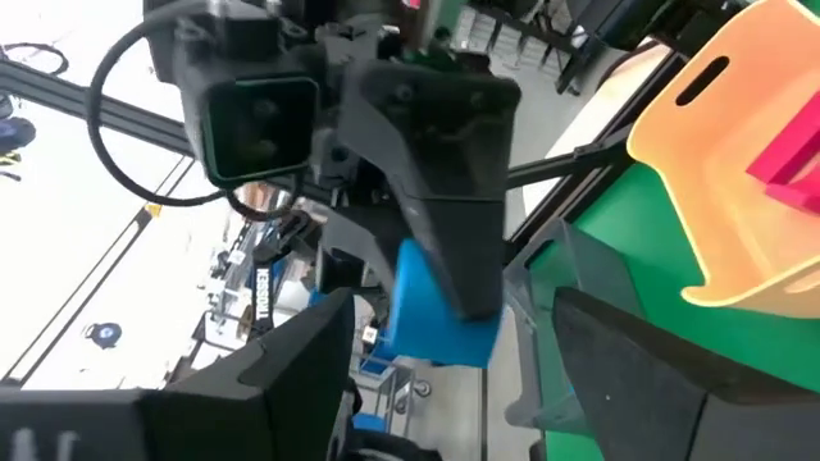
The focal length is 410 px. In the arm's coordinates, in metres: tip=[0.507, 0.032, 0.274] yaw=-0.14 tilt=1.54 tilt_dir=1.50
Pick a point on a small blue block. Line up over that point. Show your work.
Small blue block: pixel (428, 334)
Where the gripper would land: (463, 305)
Error right in the image ~ -0.015 m
Error up in the image ~ 0.003 m
Image right, in the arm's axes = (cos(yaw), sin(yaw)) = (cos(-0.14), sin(-0.14)) = (0.990, -0.140)
Image up, in the arm's axes = (-sin(yaw), cos(yaw)) = (0.140, 0.990)
Move = error right * image right + error up * image up = -0.015 * (0.990, -0.140) + 0.003 * (0.140, 0.990) = (-0.014, 0.005) m
Goal = tip + move = (0.507, 0.032) + (-0.014, 0.005) = (0.493, 0.037) m
Distance to move = sqrt((-0.014)**2 + 0.005**2) = 0.015 m
Lined up already (within 0.02 m)? 0.015 < 0.02, so yes
